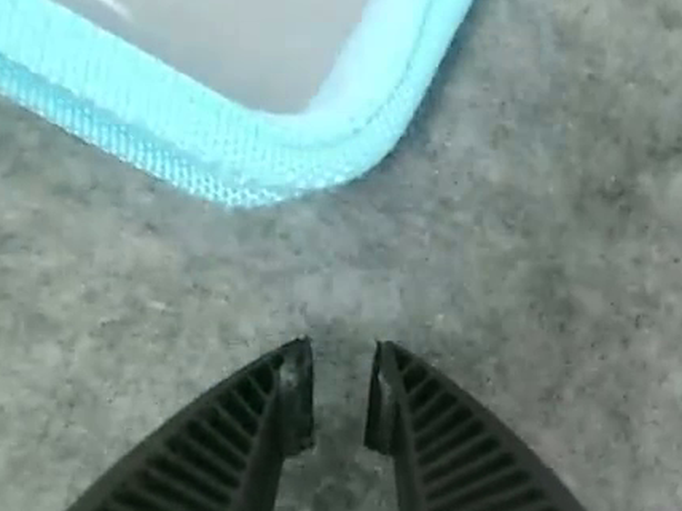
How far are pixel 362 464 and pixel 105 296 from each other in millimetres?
56

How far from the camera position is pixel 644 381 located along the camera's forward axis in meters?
0.146

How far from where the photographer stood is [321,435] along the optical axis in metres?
0.134

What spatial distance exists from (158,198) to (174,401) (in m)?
0.037

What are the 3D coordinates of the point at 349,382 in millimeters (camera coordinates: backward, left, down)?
(-135, -2, 24)

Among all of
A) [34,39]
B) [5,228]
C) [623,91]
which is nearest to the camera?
[34,39]

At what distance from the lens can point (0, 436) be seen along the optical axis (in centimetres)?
12.5

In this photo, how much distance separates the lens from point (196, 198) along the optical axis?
0.431ft

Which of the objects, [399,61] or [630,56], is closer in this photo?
[399,61]

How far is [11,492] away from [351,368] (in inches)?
2.42

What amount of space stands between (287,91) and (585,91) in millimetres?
61

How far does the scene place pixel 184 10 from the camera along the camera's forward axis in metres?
0.132

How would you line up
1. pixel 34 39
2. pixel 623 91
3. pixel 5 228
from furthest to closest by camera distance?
pixel 623 91, pixel 5 228, pixel 34 39

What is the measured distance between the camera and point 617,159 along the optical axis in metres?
0.147

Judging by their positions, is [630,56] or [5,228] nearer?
[5,228]

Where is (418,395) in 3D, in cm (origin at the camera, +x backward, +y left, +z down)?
(-11.4, -1.2, 2.2)

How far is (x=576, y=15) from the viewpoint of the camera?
146 millimetres

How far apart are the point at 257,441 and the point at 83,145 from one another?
0.061 metres

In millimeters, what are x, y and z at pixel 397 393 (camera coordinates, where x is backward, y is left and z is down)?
(-114, -9, 22)

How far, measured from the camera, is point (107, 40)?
107mm

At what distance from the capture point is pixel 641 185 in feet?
0.483

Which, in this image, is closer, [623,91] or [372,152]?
[372,152]
